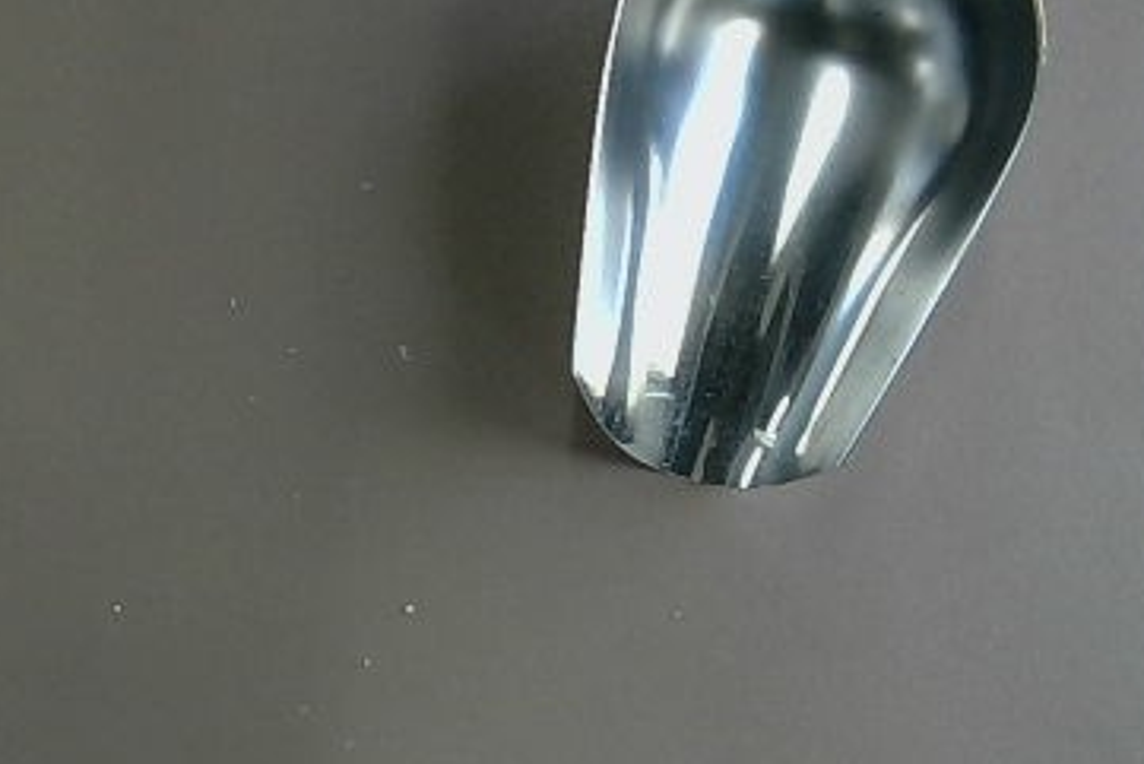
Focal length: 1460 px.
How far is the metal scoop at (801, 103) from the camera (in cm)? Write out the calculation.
True size ≈ 9.6 cm
Edges: (606, 64), (1016, 146)
Size in the image = sqrt((1016 - 606)^2 + (146 - 64)^2) = 418 px
Distance = focal length * true size / size in the image = 1460 * 9.6 / 418 = 33.5 cm
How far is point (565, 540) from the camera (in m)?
0.360
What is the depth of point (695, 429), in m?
0.356
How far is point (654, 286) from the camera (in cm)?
35.0
